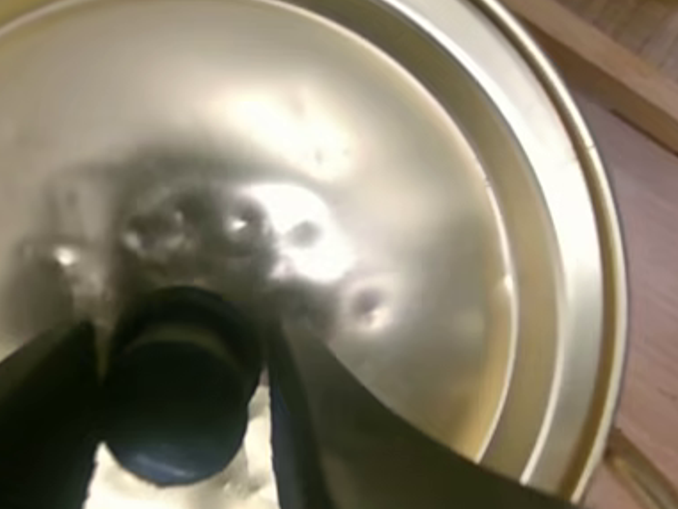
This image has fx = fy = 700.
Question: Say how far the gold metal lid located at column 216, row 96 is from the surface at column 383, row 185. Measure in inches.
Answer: 1.5 inches.

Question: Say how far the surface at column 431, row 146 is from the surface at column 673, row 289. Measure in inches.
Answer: 4.7 inches.

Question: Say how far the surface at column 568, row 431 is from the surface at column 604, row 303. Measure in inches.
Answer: 1.1 inches.

